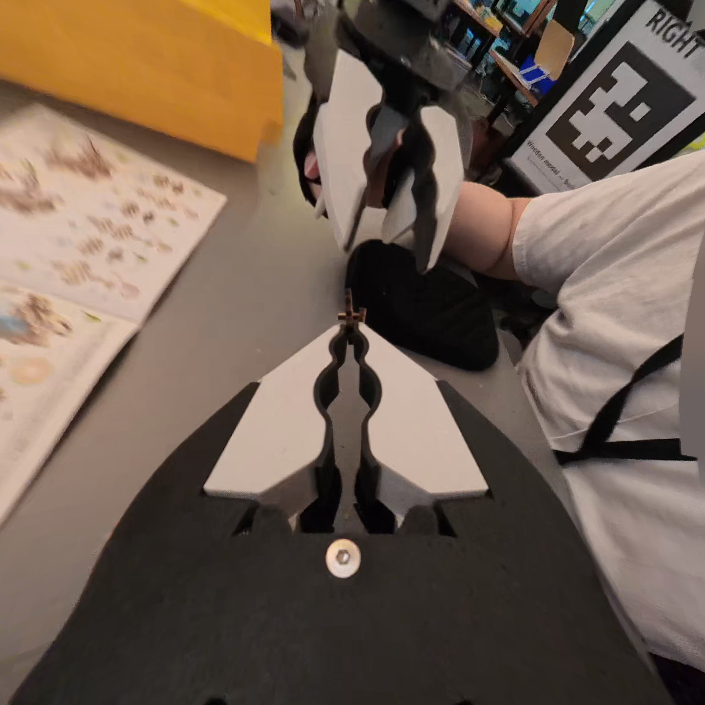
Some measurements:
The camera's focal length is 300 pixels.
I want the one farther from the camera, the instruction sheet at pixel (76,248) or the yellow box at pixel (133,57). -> The yellow box.
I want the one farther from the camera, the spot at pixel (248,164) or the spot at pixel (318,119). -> The spot at pixel (248,164).
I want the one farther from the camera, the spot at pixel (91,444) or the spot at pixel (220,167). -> The spot at pixel (220,167).
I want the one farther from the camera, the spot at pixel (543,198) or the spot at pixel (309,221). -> The spot at pixel (543,198).
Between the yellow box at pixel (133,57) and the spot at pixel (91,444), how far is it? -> 28.3cm.
